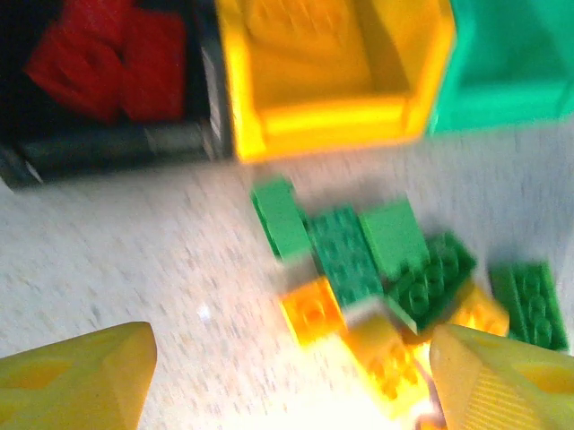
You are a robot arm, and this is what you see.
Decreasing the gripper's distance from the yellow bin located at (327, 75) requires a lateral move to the right.
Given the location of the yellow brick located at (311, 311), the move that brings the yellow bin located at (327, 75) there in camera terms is 1.4 centimetres left, 15.8 centimetres down and 4.0 centimetres back.
